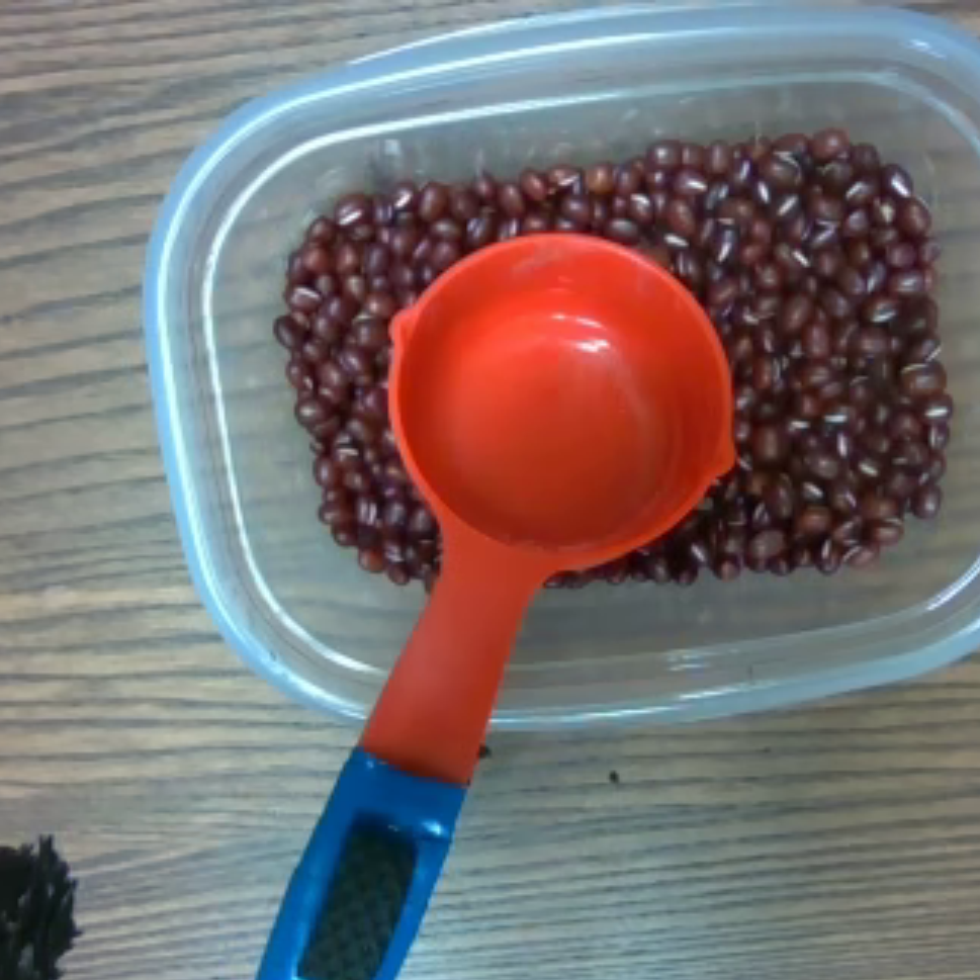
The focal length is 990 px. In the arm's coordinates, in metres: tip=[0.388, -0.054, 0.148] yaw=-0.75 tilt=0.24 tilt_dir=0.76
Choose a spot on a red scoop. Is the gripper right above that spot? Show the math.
Red scoop: at (559, 395)
Where the gripper would land: (545, 649)
Error right in the picture ~ 0.004 m
Error up in the picture ~ 0.044 m
Picture right, in the arm's axes = (cos(yaw), sin(yaw)) = (cos(-0.75), sin(-0.75)) = (0.732, -0.682)
Picture up, in the arm's axes = (-sin(yaw), cos(yaw)) = (0.682, 0.732)
Move = error right * picture right + error up * picture up = 0.004 * (0.732, -0.682) + 0.044 * (0.682, 0.732) = (0.033, 0.029) m
Target = tip + move = (0.388, -0.054) + (0.033, 0.029) = (0.421, -0.025) m
Length of the move = sqrt(0.033**2 + 0.029**2) = 0.044 m
Lined up (within 0.02 m)? 0.044 >= 0.02, so no
